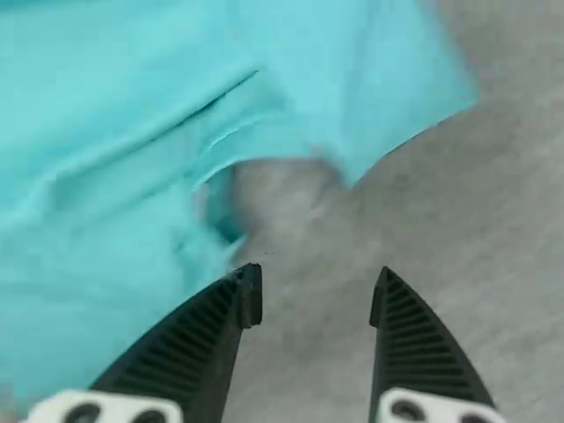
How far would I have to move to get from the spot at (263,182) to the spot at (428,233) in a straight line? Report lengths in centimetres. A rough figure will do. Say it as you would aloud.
Ten centimetres.
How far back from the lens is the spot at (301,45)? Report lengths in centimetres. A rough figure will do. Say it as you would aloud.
Twenty centimetres.
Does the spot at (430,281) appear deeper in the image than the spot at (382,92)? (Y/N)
Y.
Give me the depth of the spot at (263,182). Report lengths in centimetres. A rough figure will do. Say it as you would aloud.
Twenty-one centimetres.
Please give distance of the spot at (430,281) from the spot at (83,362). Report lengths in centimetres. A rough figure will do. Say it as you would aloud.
Twenty-one centimetres.
